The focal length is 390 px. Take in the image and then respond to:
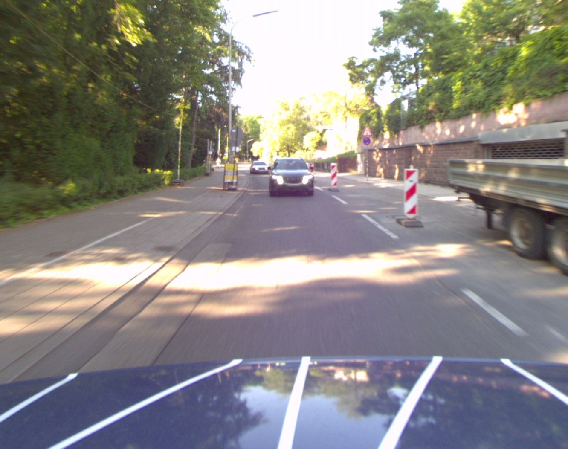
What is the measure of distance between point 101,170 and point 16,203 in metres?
4.47

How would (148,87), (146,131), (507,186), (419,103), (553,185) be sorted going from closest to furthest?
1. (553,185)
2. (507,186)
3. (148,87)
4. (146,131)
5. (419,103)

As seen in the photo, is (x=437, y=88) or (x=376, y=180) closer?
(x=437, y=88)

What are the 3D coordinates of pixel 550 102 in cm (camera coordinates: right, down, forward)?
(896, -407, 1202)

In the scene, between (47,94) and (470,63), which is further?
(470,63)

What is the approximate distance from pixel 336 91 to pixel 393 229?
2458 inches

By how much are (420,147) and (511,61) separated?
317 inches

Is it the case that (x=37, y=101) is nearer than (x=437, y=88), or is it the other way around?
(x=37, y=101)

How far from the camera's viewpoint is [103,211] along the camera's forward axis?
11126 mm

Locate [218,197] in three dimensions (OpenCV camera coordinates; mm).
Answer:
(-2577, -1196, 15966)

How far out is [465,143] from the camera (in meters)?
16.9

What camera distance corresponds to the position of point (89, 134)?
11242mm

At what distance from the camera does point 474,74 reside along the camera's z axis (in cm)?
1729

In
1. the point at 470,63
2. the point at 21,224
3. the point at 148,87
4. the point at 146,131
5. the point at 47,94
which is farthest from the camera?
the point at 470,63

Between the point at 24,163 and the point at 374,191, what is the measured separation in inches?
547

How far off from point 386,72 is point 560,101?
23.7 metres

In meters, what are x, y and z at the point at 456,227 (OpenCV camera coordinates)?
(4.01, 0.04, 8.88)

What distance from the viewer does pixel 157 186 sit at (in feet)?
57.0

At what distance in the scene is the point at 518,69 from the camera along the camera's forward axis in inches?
556

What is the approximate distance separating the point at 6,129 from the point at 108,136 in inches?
132

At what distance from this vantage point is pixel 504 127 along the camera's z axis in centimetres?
1472

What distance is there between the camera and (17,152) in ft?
32.5

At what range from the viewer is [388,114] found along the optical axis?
28.9 metres
